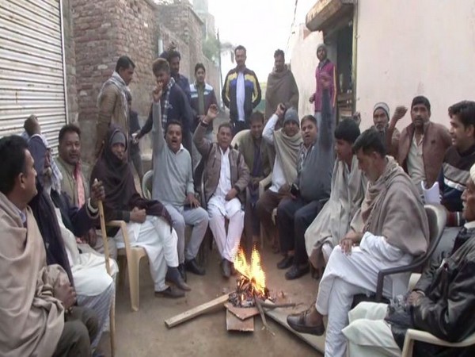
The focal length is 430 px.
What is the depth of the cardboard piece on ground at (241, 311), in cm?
380.2
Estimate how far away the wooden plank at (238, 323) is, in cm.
364.6
